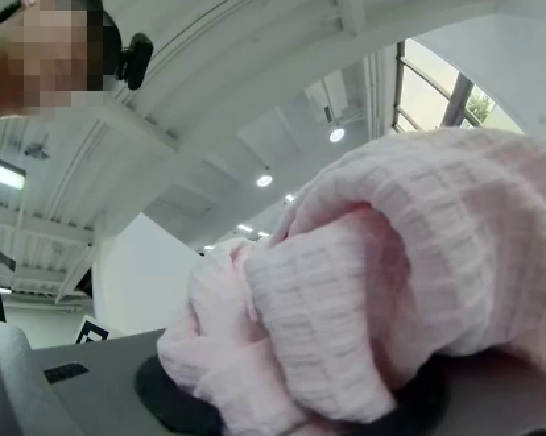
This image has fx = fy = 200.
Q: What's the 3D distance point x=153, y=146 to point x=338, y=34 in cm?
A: 195 centimeters.
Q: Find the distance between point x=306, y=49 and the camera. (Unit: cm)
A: 144 centimeters.
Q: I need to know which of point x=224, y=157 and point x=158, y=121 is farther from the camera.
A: Point x=224, y=157.
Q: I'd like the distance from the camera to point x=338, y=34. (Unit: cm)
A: 135 centimeters.
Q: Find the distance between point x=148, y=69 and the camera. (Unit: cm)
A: 118 centimeters.
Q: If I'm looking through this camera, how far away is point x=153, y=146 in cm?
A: 159 centimeters.
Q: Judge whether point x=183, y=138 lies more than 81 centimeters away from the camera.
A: Yes.
